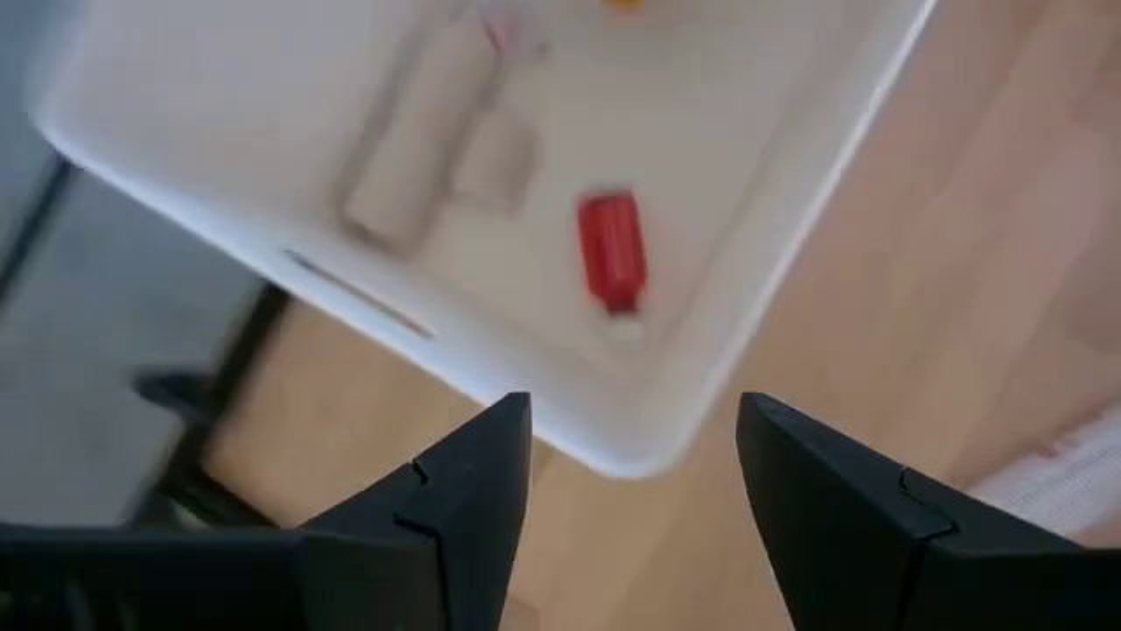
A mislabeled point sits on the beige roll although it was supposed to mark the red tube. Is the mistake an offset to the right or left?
Left.
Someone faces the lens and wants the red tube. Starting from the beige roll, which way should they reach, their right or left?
Left.
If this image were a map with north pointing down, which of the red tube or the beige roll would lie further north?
The red tube.
